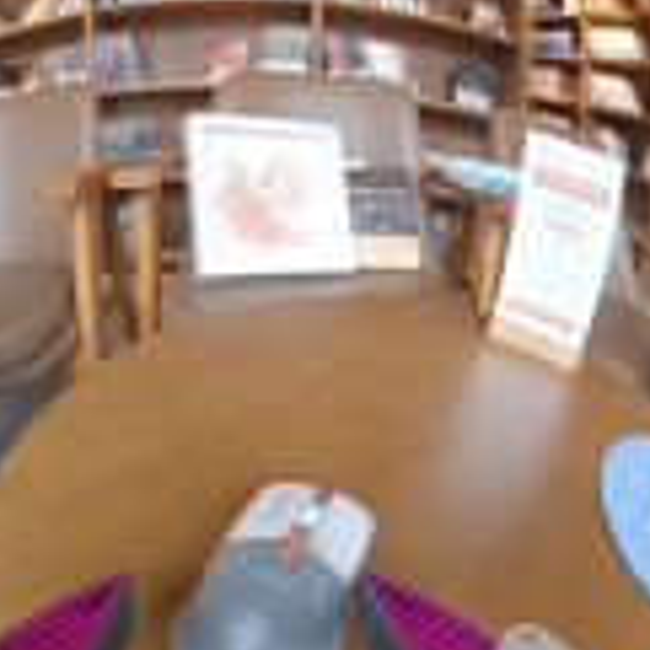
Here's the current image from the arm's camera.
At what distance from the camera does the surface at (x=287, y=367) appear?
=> Roughly 37.5 centimetres.
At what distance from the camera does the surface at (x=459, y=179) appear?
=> Roughly 75.7 centimetres.
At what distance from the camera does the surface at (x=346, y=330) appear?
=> Roughly 44.8 centimetres.
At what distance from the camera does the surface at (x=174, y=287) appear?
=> Roughly 73.7 centimetres.
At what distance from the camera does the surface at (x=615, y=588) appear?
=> Roughly 20.6 centimetres.
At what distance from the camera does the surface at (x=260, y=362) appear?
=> Roughly 37.8 centimetres.
